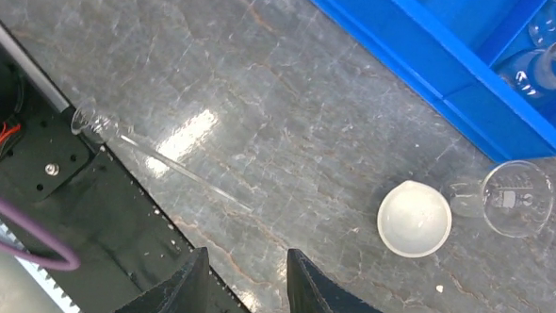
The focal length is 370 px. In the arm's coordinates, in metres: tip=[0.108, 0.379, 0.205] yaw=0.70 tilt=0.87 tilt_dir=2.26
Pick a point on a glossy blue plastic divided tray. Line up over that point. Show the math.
Glossy blue plastic divided tray: at (439, 30)
Where the gripper would land: (249, 228)
Offset right in the picture ≈ 0.133 m
Offset up in the picture ≈ 0.141 m
Picture right, in the arm's axes = (cos(yaw), sin(yaw)) = (cos(0.70), sin(0.70)) = (0.765, 0.644)
Picture up, in the arm's axes = (-sin(yaw), cos(yaw)) = (-0.644, 0.765)
Move = offset right × picture right + offset up × picture up = 0.133 × (0.765, 0.644) + 0.141 × (-0.644, 0.765) = (0.011, 0.194) m
New position = tip + move = (0.108, 0.379) + (0.011, 0.194) = (0.119, 0.573) m
Length of the move = √(0.011² + 0.194²) = 0.194 m
Lined up already (within 0.02 m)? 0.194 ≥ 0.02, so no
